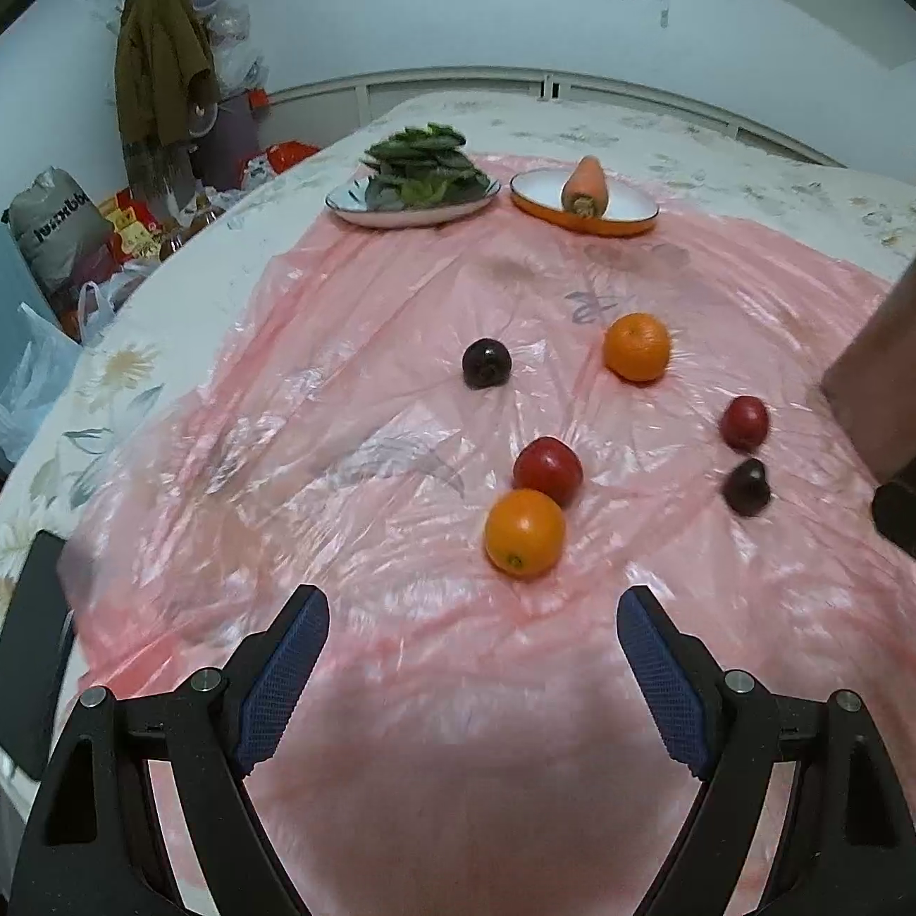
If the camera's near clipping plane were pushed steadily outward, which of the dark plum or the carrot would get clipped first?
the dark plum
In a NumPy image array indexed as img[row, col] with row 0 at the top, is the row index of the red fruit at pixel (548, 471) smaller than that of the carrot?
no
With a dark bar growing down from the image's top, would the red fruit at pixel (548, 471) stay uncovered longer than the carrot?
yes
